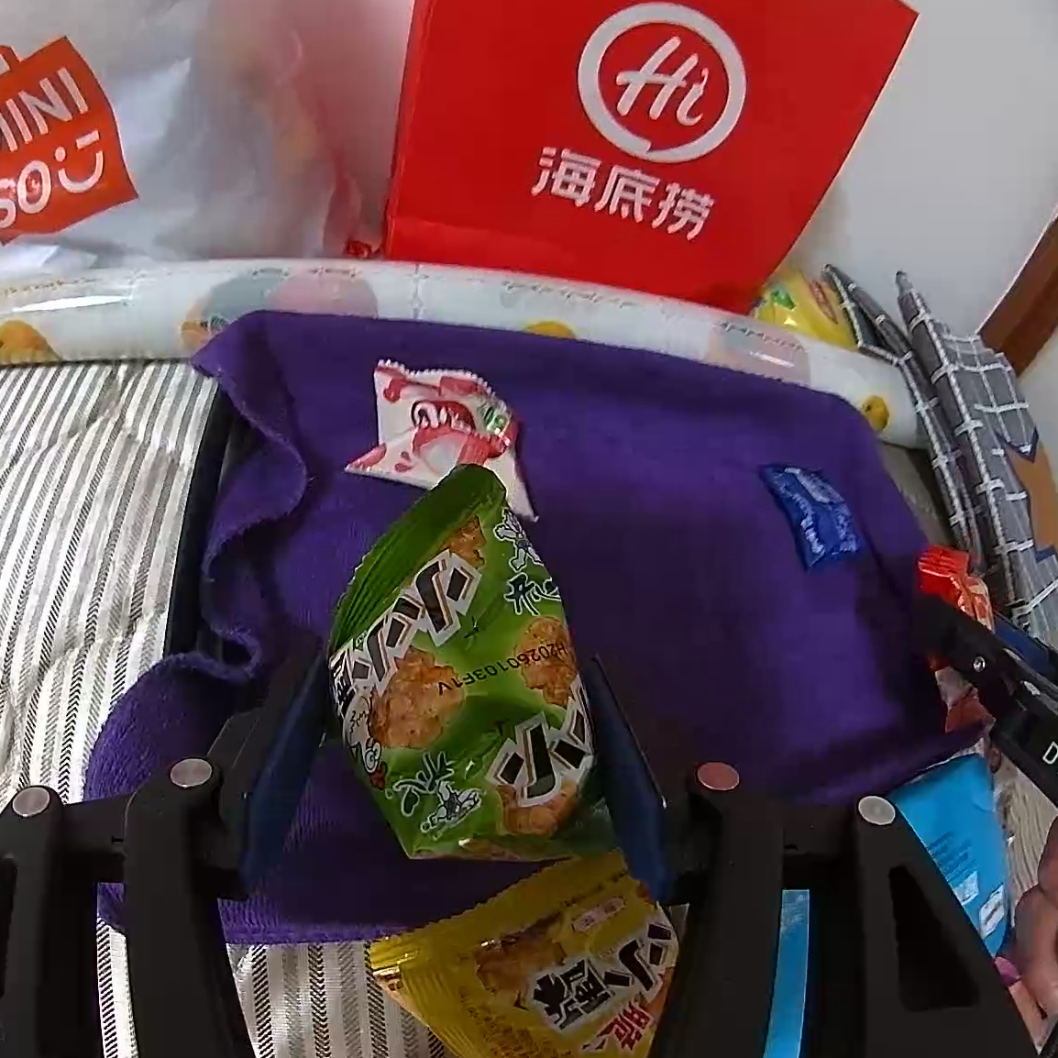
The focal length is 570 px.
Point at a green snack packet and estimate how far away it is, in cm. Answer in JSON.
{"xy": [466, 677], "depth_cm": 9.4}
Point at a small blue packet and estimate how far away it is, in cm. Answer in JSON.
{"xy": [810, 521], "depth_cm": 23.0}
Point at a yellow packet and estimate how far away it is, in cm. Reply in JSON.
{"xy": [534, 979], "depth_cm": 8.8}
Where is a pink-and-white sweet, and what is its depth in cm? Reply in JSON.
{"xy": [440, 429], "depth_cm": 19.9}
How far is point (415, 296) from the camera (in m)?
0.22
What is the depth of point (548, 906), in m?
0.10
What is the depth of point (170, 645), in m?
0.13
